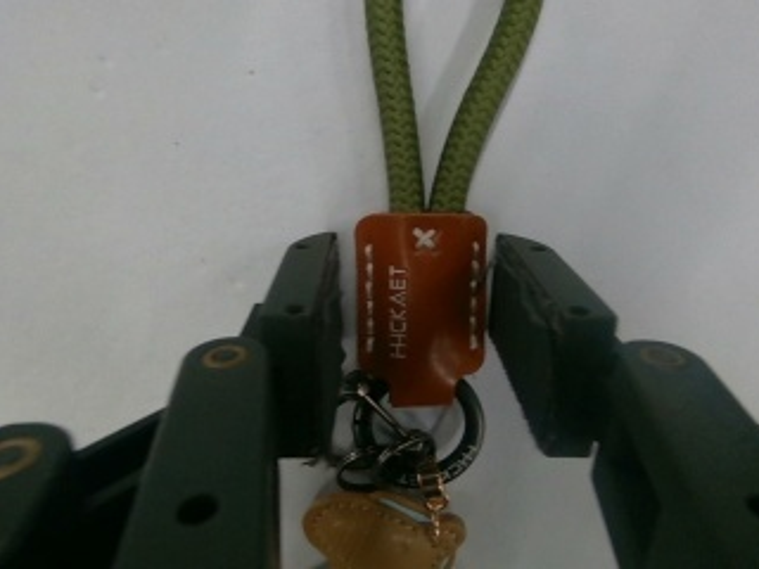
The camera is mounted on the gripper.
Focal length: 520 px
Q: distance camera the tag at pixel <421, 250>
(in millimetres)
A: Close to 99 millimetres.
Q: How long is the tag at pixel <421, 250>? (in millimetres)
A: around 39 millimetres
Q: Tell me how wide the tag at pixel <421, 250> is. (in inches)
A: I'd estimate 1 inch.
